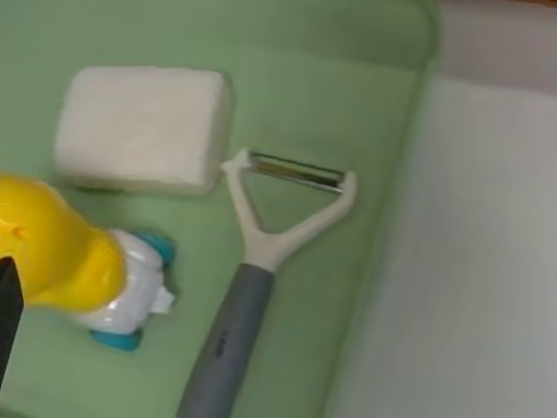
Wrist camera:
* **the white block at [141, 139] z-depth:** 38.1 cm
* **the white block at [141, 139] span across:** 6.2 cm
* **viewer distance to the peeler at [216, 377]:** 35.3 cm
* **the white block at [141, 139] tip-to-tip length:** 8.8 cm
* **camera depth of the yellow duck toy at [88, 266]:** 34.3 cm
